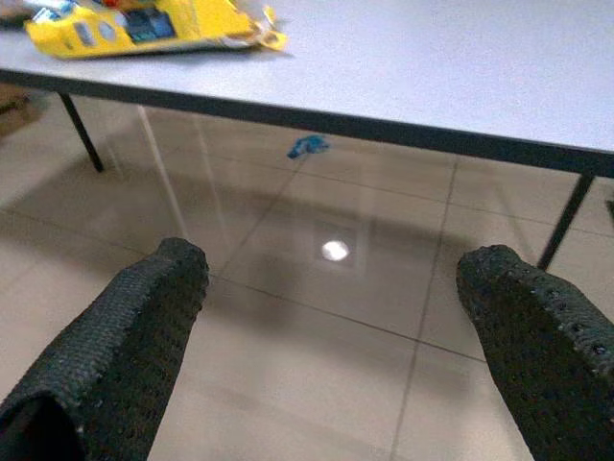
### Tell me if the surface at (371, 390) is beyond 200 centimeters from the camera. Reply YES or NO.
NO.

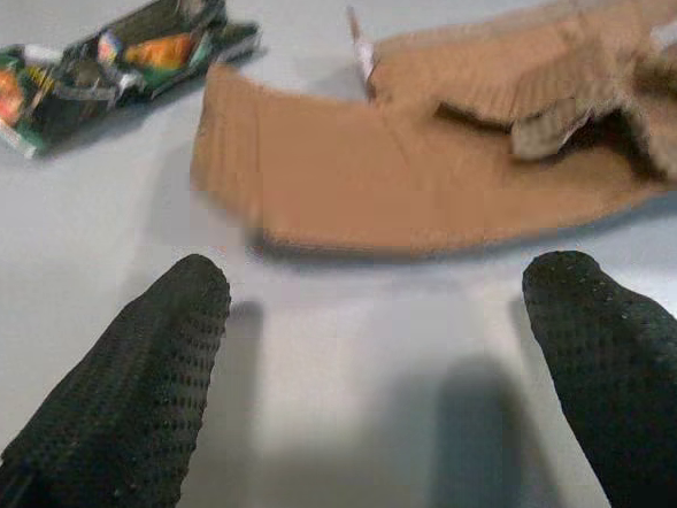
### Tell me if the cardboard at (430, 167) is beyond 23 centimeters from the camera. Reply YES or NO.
NO.

